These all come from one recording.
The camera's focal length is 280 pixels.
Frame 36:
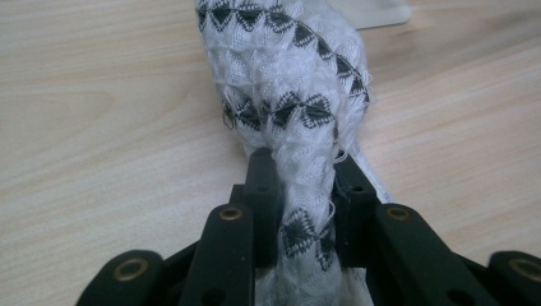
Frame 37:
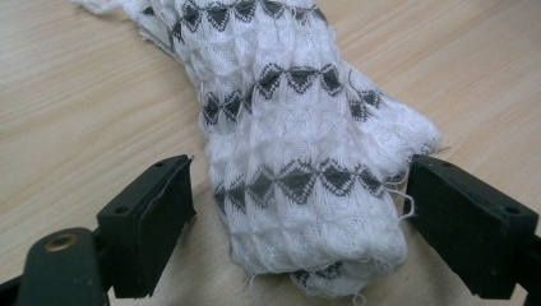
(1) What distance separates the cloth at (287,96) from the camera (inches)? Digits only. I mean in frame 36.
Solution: 3.2
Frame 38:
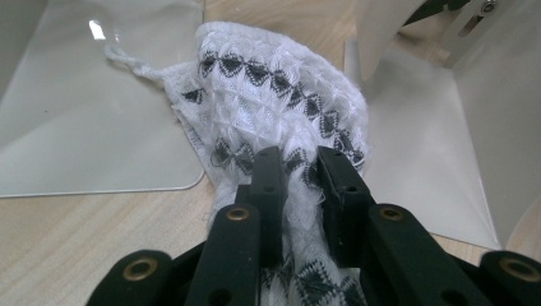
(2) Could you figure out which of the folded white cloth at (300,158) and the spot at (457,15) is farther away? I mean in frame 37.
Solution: spot at (457,15)
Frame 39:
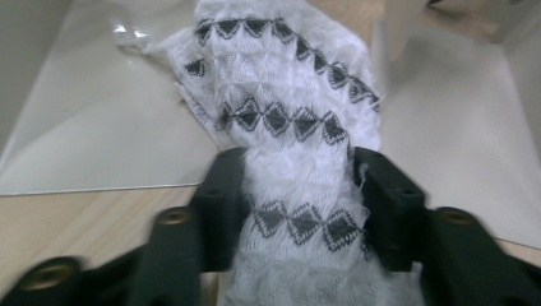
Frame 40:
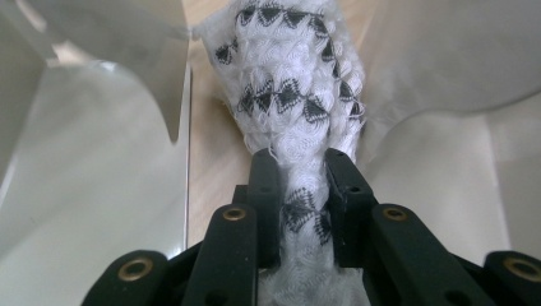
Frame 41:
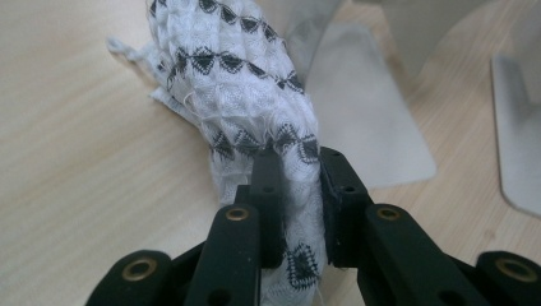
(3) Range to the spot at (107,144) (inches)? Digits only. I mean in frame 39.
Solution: 4.7
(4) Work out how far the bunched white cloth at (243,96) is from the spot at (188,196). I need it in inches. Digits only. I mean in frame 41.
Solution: 2.6
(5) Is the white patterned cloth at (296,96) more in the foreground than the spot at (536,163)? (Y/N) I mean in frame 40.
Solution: Y
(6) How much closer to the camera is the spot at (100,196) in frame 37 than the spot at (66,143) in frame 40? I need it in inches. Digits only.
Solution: 1.4
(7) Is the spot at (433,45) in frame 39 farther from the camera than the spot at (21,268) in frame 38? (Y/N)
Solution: Y
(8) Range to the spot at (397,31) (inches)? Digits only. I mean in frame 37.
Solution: 6.1
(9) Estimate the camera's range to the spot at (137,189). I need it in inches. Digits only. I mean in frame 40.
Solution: 5.3
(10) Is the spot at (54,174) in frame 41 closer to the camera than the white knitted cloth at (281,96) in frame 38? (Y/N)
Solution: N
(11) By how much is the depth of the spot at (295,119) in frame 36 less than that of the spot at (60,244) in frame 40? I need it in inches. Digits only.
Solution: 1.6
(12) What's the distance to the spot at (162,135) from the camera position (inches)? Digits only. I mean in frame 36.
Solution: 5.1
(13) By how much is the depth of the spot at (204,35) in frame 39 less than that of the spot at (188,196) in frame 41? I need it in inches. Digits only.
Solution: 0.9
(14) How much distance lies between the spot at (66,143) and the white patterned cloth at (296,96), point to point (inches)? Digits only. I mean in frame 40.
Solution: 4.9
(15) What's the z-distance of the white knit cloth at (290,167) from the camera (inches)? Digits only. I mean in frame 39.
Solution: 3.6
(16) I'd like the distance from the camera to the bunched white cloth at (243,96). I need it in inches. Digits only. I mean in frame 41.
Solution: 4.0
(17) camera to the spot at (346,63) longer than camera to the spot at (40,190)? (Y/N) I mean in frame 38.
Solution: Y
